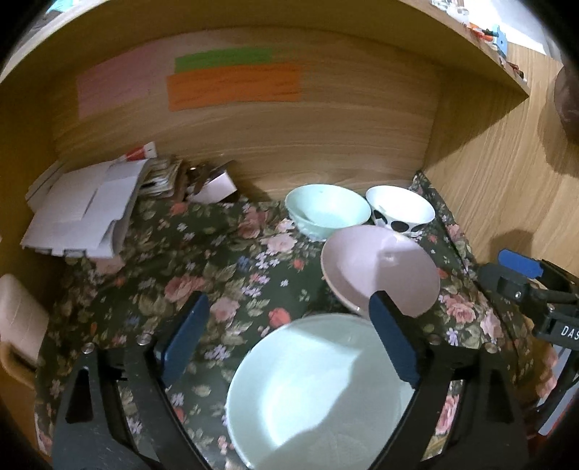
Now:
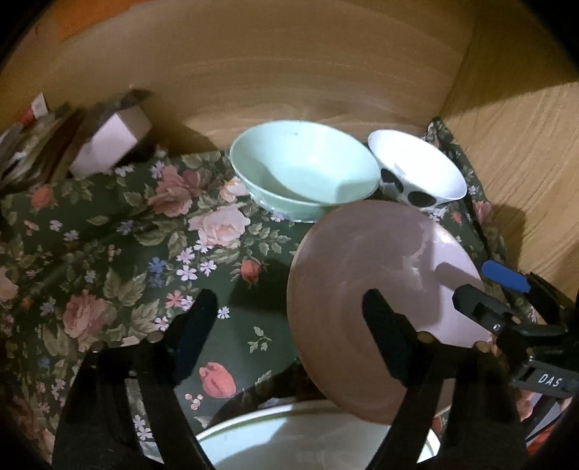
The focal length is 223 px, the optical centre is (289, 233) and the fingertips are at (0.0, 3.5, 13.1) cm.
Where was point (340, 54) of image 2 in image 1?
[347, 139]
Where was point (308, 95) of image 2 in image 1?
[328, 167]
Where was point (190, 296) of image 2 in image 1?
[264, 275]
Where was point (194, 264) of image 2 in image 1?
[266, 260]
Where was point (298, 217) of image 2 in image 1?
[324, 237]
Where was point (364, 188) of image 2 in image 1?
[360, 219]
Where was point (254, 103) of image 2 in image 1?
[296, 172]
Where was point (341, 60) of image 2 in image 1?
[350, 143]
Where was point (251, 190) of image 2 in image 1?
[298, 222]
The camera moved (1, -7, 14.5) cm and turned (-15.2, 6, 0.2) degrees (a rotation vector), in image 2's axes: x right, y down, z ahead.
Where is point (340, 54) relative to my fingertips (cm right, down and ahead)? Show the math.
Match in image 1: (347, 139)
Lens distortion: too large to triangulate
Depth by eye ≈ 18.4 cm
Right of the camera ≈ 5.7 cm
Down from the camera ≈ -20.0 cm
From the fingertips = (right, down, depth) - fingertips = (5.7, -20.0, 18.4) - (0.0, 3.5, 13.1) = (5.7, -23.5, 5.3) cm
Is that point where the fingertips would close? no
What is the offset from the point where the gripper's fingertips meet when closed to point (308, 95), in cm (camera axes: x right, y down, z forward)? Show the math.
Match in image 1: (328, 167)
Lens distortion: too large to triangulate
Depth by eye ≈ 22.4 cm
Right of the camera ≈ 2.2 cm
Down from the camera ≈ -16.1 cm
From the fingertips = (right, down, depth) - fingertips = (2.2, -16.1, 22.4) - (0.0, 3.5, 13.1) = (2.2, -19.6, 9.3) cm
Is that point where the fingertips would close? no
